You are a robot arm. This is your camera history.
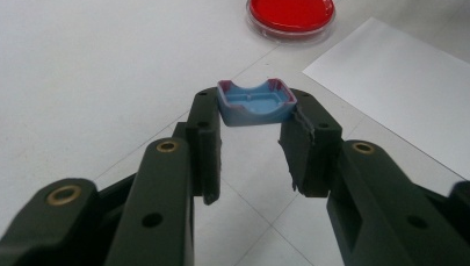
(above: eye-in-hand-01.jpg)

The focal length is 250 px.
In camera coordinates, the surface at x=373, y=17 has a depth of 24 centimeters.
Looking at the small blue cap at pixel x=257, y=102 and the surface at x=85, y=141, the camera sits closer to the small blue cap at pixel x=257, y=102.
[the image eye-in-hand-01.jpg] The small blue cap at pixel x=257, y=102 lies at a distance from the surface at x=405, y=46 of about 21 centimeters.
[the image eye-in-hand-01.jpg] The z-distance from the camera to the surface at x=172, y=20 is 24 centimeters.
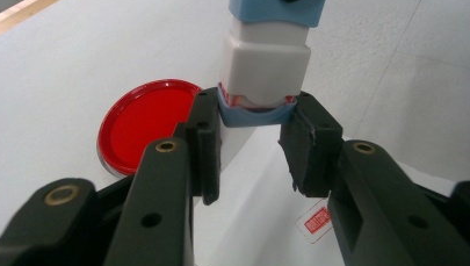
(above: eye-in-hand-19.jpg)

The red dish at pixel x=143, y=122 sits 17 centimeters from the camera.
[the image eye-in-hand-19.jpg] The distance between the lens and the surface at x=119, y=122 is 17 centimeters.
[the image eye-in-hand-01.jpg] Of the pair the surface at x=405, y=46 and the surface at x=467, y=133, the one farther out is the surface at x=405, y=46.
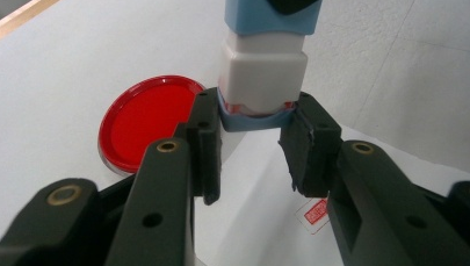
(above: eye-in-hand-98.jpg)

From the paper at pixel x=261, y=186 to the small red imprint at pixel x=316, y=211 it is 3 centimeters.
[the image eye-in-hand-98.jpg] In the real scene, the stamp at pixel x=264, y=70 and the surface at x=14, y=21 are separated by 45 centimeters, point to point.
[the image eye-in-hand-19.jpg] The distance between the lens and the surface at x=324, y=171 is 8 centimeters.
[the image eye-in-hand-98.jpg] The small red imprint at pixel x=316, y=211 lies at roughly 13 centimeters from the camera.
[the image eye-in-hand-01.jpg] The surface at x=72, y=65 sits 20 centimeters from the camera.
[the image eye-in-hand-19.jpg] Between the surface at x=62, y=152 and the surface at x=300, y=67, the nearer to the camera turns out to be the surface at x=300, y=67.
